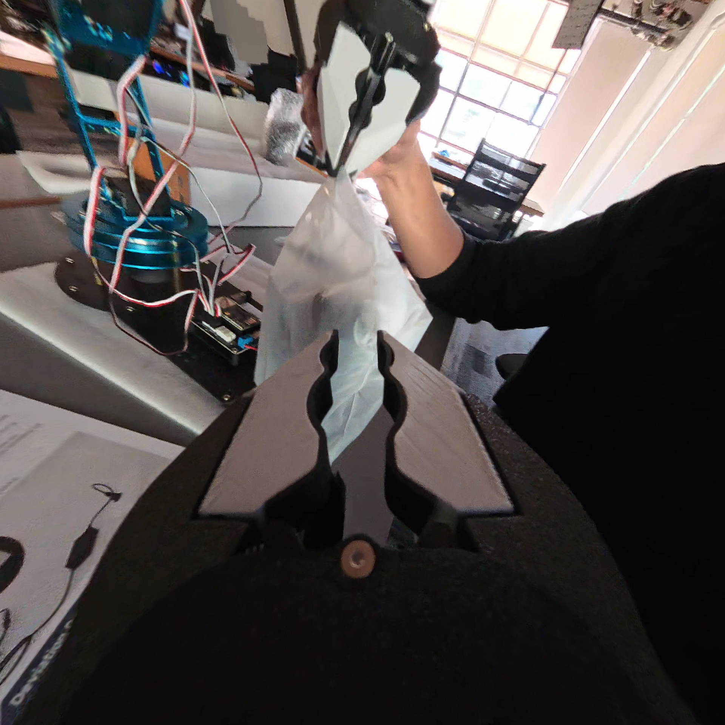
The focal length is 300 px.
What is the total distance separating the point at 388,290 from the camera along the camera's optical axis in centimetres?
16.8

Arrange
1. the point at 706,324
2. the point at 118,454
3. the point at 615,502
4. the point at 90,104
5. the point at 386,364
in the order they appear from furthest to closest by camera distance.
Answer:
the point at 90,104 → the point at 615,502 → the point at 706,324 → the point at 118,454 → the point at 386,364

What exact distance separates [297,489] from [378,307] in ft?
0.387

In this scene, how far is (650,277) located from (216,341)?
0.443m

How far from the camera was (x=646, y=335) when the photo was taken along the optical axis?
30.2cm

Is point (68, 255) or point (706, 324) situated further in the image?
point (68, 255)

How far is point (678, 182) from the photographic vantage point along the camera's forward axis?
328mm

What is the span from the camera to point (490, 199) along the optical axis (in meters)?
2.111

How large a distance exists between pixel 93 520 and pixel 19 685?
69mm

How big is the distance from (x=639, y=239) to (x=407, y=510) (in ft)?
1.428

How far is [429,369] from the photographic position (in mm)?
107

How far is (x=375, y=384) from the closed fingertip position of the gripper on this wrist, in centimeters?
5.1

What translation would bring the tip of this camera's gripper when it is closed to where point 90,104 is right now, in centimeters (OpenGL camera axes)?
(-54.3, 50.1, -45.5)

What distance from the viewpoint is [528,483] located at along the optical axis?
0.068m

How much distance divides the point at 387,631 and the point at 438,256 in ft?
1.513

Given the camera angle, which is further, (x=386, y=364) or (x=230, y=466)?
(x=386, y=364)

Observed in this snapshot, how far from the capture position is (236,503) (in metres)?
0.064

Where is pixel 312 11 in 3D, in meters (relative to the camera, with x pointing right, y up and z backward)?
(-0.743, 5.210, -4.520)

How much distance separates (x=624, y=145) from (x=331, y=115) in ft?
19.752

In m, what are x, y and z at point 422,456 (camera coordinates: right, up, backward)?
(0.015, -0.023, -0.075)

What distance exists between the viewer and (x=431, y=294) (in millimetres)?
513

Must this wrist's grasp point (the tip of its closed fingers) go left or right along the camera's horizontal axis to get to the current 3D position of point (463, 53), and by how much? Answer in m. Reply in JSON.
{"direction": "right", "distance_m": 1.601}

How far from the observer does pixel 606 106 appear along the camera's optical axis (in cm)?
455.1

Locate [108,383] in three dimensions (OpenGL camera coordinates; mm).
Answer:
(-210, -18, -251)

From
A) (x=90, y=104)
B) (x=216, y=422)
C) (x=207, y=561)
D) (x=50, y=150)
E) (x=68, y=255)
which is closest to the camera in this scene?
(x=207, y=561)

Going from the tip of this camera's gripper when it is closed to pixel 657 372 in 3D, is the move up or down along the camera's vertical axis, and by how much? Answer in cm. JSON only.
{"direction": "down", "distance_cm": 2.4}

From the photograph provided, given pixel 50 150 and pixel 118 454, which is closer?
pixel 118 454
